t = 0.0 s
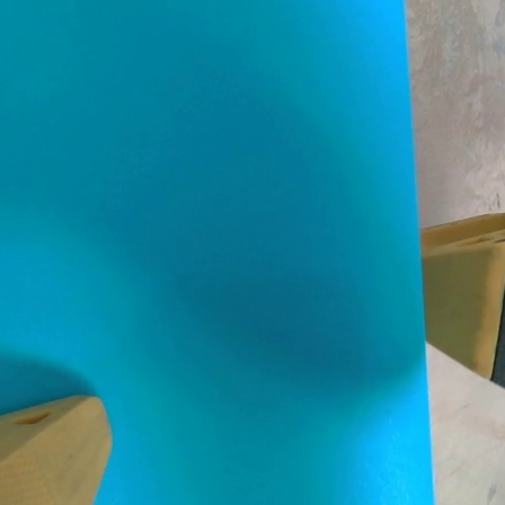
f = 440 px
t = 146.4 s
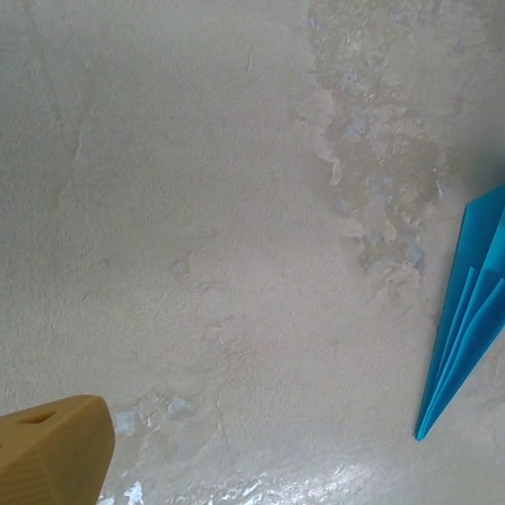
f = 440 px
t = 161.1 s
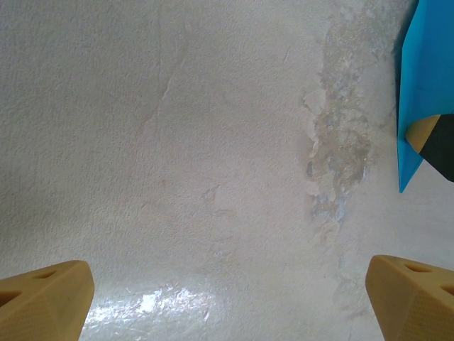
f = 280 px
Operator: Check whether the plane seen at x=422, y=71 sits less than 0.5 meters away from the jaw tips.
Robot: Yes
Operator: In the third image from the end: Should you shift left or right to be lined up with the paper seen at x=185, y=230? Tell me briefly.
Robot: Left!
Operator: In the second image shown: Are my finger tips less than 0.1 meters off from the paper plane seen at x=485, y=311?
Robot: No
